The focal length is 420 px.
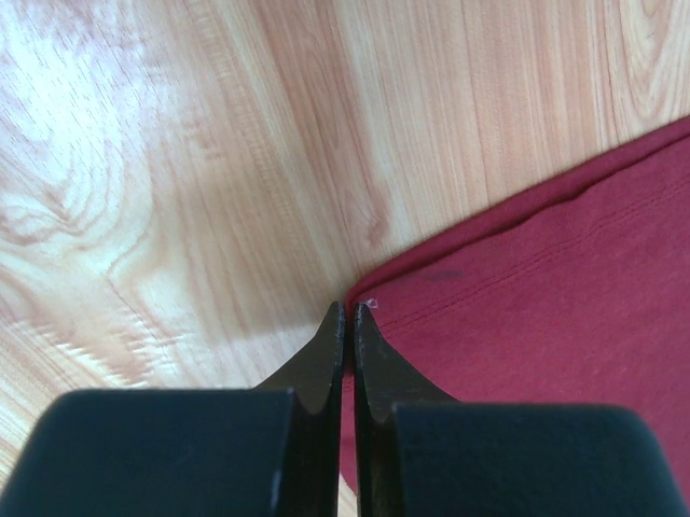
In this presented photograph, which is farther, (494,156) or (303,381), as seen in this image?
(494,156)

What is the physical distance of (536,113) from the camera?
0.141 m

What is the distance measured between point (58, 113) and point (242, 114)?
0.148ft

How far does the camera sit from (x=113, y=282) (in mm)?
125

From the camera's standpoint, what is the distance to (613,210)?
16.6cm

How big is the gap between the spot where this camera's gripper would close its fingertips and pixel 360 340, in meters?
0.041

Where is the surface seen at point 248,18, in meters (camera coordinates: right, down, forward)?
(-0.027, -0.063, 0.108)

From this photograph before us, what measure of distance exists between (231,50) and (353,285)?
0.269 feet

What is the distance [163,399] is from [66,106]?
0.342 feet

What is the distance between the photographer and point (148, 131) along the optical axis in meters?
0.112

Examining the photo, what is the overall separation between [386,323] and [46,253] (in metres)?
0.110

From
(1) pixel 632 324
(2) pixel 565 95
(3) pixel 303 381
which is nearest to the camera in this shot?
(3) pixel 303 381

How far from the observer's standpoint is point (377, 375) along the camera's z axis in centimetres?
8.6

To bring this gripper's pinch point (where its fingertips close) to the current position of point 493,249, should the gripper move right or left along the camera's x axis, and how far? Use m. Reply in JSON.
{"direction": "right", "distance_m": 0.054}

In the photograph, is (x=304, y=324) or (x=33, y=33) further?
(x=304, y=324)

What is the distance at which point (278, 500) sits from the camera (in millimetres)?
32

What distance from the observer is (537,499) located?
28 mm

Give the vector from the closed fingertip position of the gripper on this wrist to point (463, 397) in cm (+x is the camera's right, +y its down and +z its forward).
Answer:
(5.1, 4.1, 3.9)

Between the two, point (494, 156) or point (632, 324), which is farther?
point (632, 324)

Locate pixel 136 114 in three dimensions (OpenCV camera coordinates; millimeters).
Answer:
(-57, -39, 110)

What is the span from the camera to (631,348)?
0.206 meters

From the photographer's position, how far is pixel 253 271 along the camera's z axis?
0.449 ft

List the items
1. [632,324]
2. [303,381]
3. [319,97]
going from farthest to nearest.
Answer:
[632,324]
[319,97]
[303,381]

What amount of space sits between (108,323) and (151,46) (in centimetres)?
8.2

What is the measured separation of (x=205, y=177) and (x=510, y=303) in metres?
0.125

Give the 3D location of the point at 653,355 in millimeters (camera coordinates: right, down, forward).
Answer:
(155, 48, 213)

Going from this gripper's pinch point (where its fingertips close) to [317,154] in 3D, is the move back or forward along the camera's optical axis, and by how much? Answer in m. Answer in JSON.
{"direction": "back", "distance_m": 0.022}
